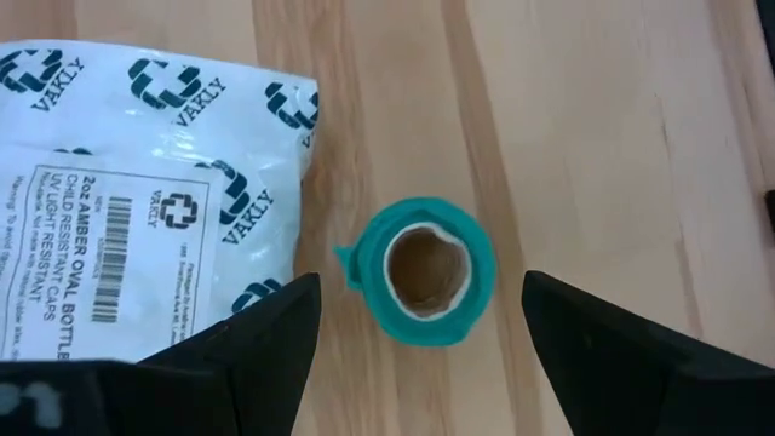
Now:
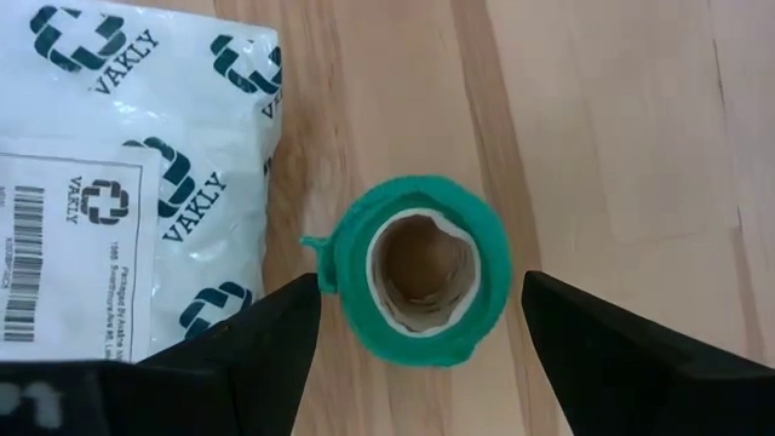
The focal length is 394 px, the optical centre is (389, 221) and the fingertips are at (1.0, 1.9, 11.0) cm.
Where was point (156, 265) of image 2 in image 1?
[216, 263]
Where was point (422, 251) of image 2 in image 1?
[425, 259]
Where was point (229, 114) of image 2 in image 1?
[278, 144]
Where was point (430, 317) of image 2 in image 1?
[433, 308]
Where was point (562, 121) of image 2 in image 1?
[541, 157]
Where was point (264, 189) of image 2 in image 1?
[299, 205]
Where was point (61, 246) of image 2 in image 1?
[142, 245]
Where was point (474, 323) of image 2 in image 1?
[468, 309]
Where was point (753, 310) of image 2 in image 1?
[695, 308]
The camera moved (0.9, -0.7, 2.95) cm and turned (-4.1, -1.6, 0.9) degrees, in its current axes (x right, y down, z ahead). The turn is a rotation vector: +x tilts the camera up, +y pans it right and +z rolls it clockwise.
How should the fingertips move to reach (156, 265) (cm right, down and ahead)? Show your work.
In image 1: (216, 263)
Lens distortion: small
Without the rotation = (216, 263) rotated by (4.1, 1.6, -0.9) degrees = (230, 237)
Shift in x = 230 − 156 = 74 px
Pixels from centre = 230 − 389 = -159 px
Depth = (focal length × move right − pixels from centre × move ahead) / shift = (394 × 0.9 − (-159) × 2.95) / 74 = (354.6 − (-469.05)) / 74 = 823.65 / 74 = 11.1 cm
Right of the camera = (x − centre x) × depth / focal length = (156 − 389) × 11.1 / 394 = -6.6 cm
Down from the camera = (y − centre y) × depth / focal length = (265 − 221) × 11.1 / 394 = 1.2 cm
From the fingertips = (right, down, depth) − fingertips = (-6.6, 1.2, 11.1) − (1.0, 1.9, 11.0) = (-7.6, -0.7, 0.1) cm
If I closed now, would that point be between the fingertips? no
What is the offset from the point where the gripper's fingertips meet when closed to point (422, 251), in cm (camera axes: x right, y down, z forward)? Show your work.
In image 1: (425, 259)
Lens distortion: small
Without the rotation = (425, 259) rotated by (4.1, 1.6, -0.9) degrees = (436, 230)
Shift in y = 230 − 251 = -21 px
Pixels from centre = 230 − 221 = 9 px
Depth = (focal length × move down − pixels from centre × move ahead) / shift = (394 × (-0.7) − 9 × 2.95) / (-21) = (-275.8 − 26.55) / (-21) = -302.35 / (-21) = 14.4 cm
Right of the camera = (x − centre x) × depth / focal length = (422 − 389) × 14.4 / 394 = 1.2 cm
Down from the camera = (y − centre y) × depth / focal length = (251 − 221) × 14.4 / 394 = 1.1 cm
From the fingertips = (right, down, depth) − fingertips = (1.2, 1.1, 14.4) − (1.0, 1.9, 11.0) = (0.2, -0.8, 3.4) cm
If I closed now, would that point be between the fingertips? no
